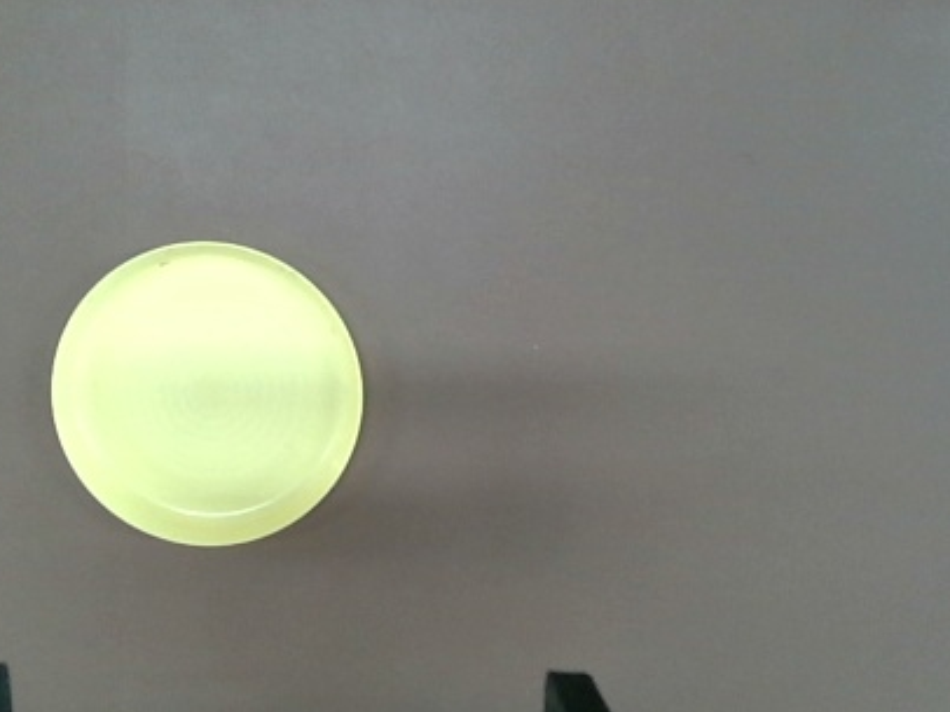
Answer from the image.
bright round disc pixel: x=209, y=392
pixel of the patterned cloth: Not in the image.
